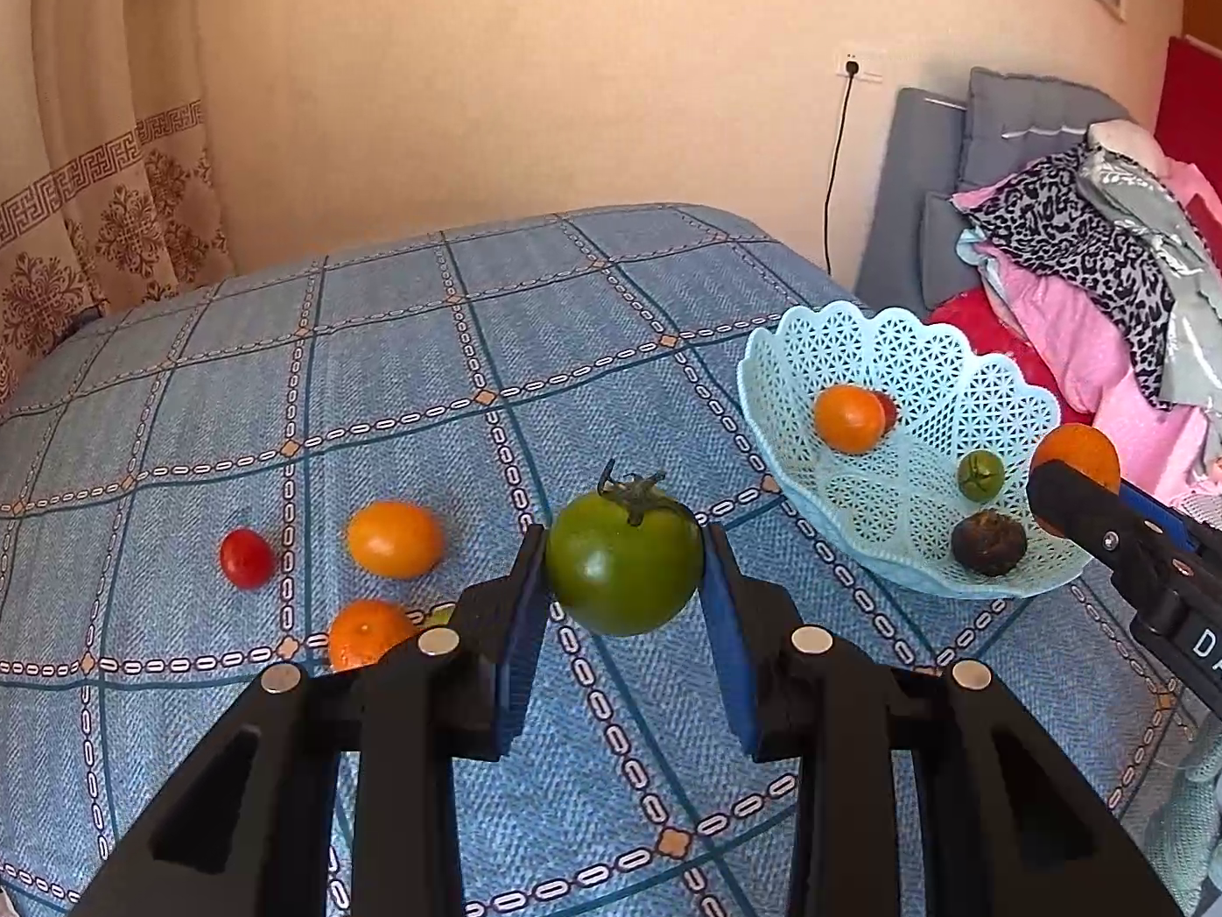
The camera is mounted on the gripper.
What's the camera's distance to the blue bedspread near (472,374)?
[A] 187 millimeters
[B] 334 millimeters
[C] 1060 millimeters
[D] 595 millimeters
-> B
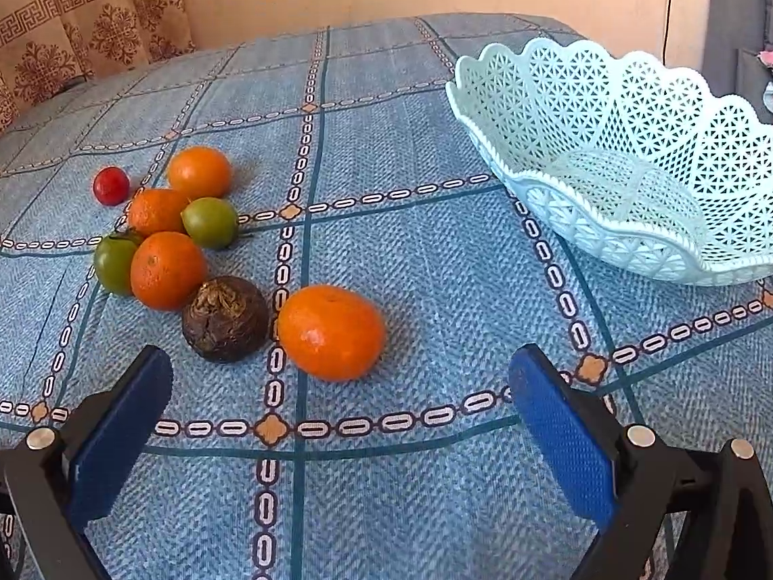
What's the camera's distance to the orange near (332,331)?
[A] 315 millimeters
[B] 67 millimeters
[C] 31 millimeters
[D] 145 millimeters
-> D
